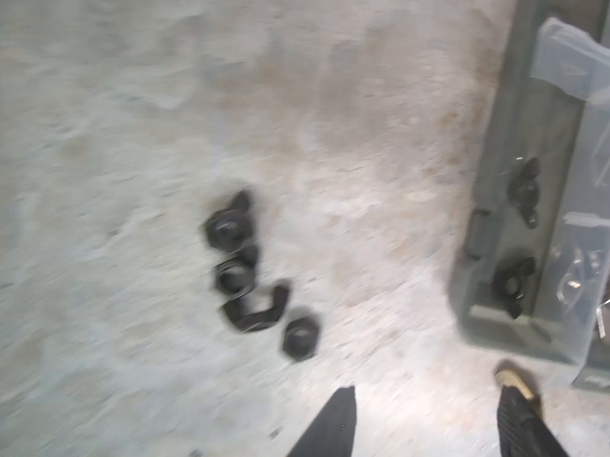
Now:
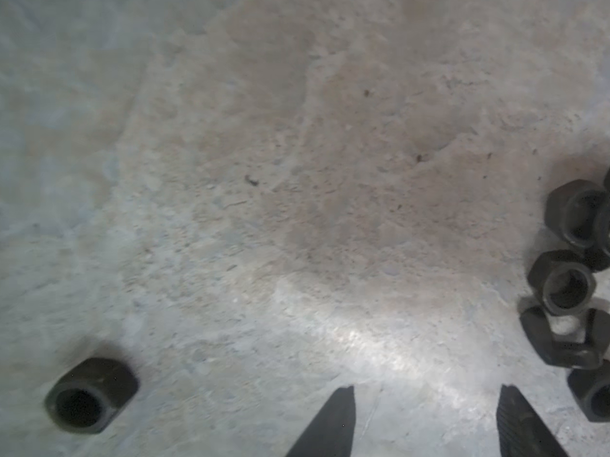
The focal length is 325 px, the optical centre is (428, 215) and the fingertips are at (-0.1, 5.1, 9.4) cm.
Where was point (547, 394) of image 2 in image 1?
[274, 356]
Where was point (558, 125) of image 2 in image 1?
[199, 182]
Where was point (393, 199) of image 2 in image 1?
[106, 264]
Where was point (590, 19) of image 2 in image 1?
[189, 118]
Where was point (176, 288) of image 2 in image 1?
out of view
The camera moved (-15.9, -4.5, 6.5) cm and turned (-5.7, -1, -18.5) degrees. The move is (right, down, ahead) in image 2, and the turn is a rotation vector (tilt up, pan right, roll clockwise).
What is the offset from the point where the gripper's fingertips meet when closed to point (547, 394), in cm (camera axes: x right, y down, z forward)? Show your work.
In image 1: (274, 356)
Lens distortion: small
With the camera's turn undone = (274, 356) rotated by (5.7, 1, 18.5) degrees = (255, 266)
Shift in x = 255 - 547 = -292 px
Pixels from centre = 255 - 428 = -173 px
Depth = (focal length · move right - pixels from centre · move ahead) / shift = (325 · (-15.9) - (-173) · 6.5) / (-292) = (-5167.5 - (-1124.5)) / (-292) = -4043 / (-292) = 13.8 cm
Right of the camera ≈ 5.1 cm
Down from the camera ≈ 7.0 cm
From the fingertips = (right, down, depth) - fingertips = (5.1, 7.0, 13.8) - (-0.1, 5.1, 9.4) = (5.2, 1.9, 4.4) cm
Between the fingers? no
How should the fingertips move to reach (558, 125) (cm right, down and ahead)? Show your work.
In image 1: (199, 182)
Lens distortion: small
With the camera's turn undone = (199, 182) rotated by (5.7, 1, 18.5) degrees = (229, 78)
Shift in x = 229 - 558 = -329 px
Pixels from centre = 229 - 428 = -199 px
Depth = (focal length · move right - pixels from centre · move ahead) / shift = (325 · (-15.9) - (-199) · 6.5) / (-329) = (-5167.5 - (-1293.5)) / (-329) = -3874 / (-329) = 11.8 cm
Right of the camera ≈ 4.8 cm
Down from the camera ≈ -3.1 cm
From the fingertips = (right, down, depth) - fingertips = (4.8, -3.1, 11.8) - (-0.1, 5.1, 9.4) = (4.9, -8.2, 2.4) cm
Between the fingers? no
